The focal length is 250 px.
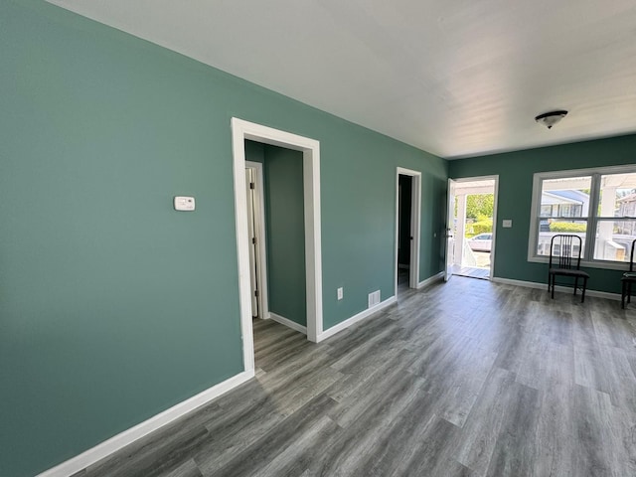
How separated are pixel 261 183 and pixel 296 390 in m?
2.38

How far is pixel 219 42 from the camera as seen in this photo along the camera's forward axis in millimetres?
1603

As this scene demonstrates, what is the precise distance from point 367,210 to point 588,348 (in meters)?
2.79

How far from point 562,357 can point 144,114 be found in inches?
164

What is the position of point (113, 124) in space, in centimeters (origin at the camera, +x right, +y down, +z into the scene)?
(-121, -68, 148)

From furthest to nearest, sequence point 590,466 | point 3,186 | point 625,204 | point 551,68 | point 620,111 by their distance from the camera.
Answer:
1. point 625,204
2. point 620,111
3. point 551,68
4. point 590,466
5. point 3,186

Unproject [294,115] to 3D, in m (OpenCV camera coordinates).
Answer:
(-0.23, -1.21, 2.45)

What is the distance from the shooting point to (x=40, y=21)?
1263 millimetres

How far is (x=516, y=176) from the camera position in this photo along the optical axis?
15.8 feet

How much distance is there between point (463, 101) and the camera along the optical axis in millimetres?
2514

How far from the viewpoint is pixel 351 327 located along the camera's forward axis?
3229 millimetres

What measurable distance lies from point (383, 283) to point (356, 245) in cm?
95

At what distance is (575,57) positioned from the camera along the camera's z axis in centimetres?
178

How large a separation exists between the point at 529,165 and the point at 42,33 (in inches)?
250

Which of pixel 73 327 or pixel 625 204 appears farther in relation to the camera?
pixel 625 204

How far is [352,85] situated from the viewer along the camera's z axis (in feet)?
7.12

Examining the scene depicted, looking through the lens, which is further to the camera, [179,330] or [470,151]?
[470,151]

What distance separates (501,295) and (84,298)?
5425 mm

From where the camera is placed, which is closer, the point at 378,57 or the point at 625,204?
the point at 378,57

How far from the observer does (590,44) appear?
5.37ft

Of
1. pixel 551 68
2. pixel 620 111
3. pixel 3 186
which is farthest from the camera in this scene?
pixel 620 111

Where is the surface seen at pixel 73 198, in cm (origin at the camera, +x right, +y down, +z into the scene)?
(-135, -22, 138)

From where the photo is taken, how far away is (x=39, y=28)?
4.14 ft
